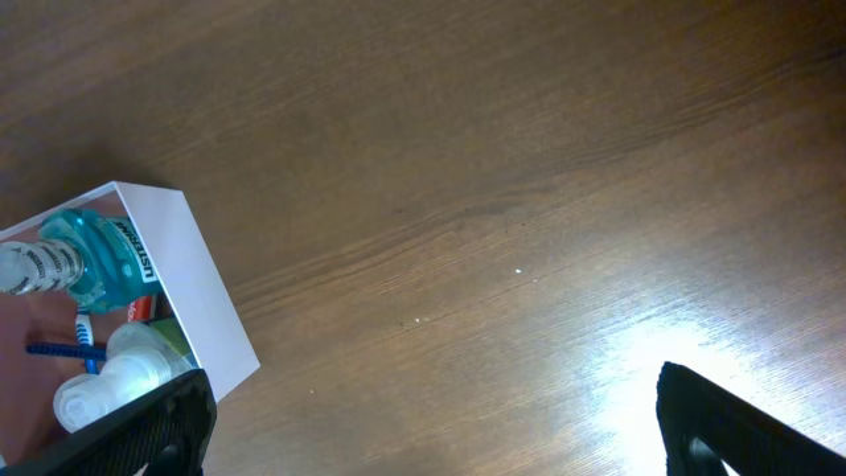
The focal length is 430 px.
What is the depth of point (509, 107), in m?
0.41
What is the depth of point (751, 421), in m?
0.07
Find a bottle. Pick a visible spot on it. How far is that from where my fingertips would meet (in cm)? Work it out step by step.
Where the fingertips would meet: pixel (418, 394), depth: about 9.5 cm
Bottle: pixel (86, 259), depth: about 28.5 cm
Forward = object depth - fingertip depth = 28.5 - 9.5 = 19.0 cm
Right of the fingertips: about -22.3 cm
Down from the fingertips: about -1.9 cm
Distance = sqrt(forward^2 + right^2 + down^2) = sqrt(19.0^2 + (-22.3)^2 + (-1.9)^2) = 29.4 cm
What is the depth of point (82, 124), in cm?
42.3
